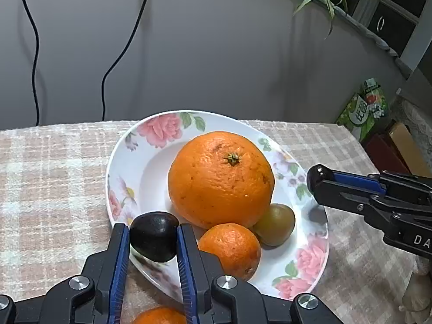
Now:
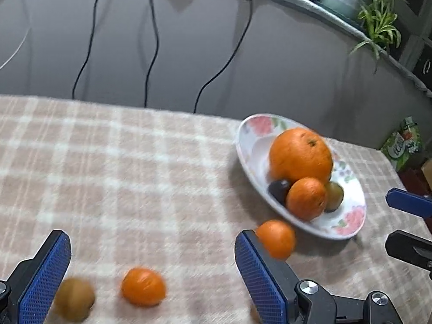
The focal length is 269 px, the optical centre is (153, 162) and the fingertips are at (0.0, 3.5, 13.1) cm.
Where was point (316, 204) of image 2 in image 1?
[241, 272]
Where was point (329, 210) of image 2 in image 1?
[273, 247]
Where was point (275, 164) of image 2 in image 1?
[175, 199]
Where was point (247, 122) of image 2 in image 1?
[137, 129]
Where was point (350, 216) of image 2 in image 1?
[305, 253]
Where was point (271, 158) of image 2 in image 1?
[170, 187]
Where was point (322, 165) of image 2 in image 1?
[251, 196]
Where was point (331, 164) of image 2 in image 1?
[269, 185]
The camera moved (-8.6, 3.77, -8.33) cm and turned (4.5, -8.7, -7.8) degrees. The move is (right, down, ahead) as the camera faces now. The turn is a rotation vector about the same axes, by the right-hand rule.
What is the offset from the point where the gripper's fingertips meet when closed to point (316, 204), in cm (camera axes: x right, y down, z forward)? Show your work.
Match in image 1: (241, 272)
Lens distortion: significant, but it mostly cancels in the depth
Without the rotation = (241, 272) rotated by (-4.5, 8.7, 7.8) degrees = (274, 321)
Shift in y = 321 - 204 = 117 px
Pixels from centre = 321 - 162 = 159 px
Depth = (focal length * move down - pixels from centre * move ahead) / shift = (269 * 3.77 - 159 * (-8.33)) / 117 = (1014.13 - (-1324.47)) / 117 = 2338.6 / 117 = 20.0 cm
Right of the camera ~ 14.2 cm
Down from the camera ~ 3.6 cm
Offset = (right, down, depth) - fingertips = (14.2, 3.6, 20.0) - (0.0, 3.5, 13.1) = (14.2, 0.1, 6.9) cm
Between the fingers? no
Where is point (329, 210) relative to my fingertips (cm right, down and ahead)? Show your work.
Match in image 1: (273, 247)
Lens distortion: significant, but it mostly cancels in the depth
Without the rotation = (273, 247) rotated by (-4.5, 8.7, 7.8) degrees = (315, 300)
Shift in y = 300 - 210 = 90 px
Pixels from centre = 300 - 162 = 138 px
Depth = (focal length * move down - pixels from centre * move ahead) / shift = (269 * 3.77 - 138 * (-8.33)) / 90 = (1014.13 - (-1149.54)) / 90 = 2163.67 / 90 = 24.0 cm
Right of the camera ~ 19.0 cm
Down from the camera ~ 5.2 cm
Offset = (right, down, depth) - fingertips = (19.0, 5.2, 24.0) - (0.0, 3.5, 13.1) = (19.0, 1.7, 10.9) cm
Between the fingers? no
